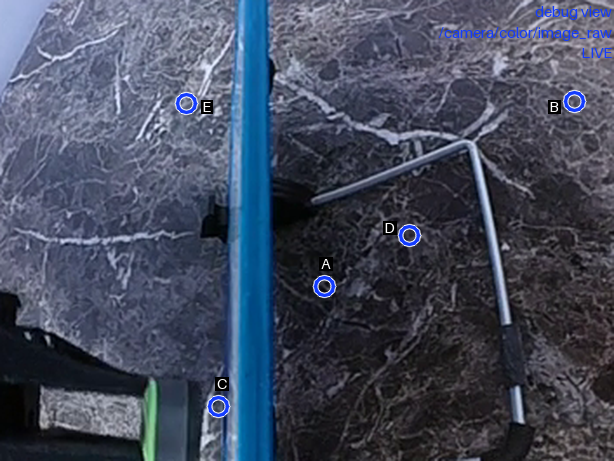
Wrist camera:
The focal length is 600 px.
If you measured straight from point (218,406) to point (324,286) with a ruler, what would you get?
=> 92 mm
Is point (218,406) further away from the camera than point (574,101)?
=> Yep
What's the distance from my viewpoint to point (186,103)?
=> 453 mm
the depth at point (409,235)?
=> 293 mm
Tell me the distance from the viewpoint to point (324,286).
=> 312 mm
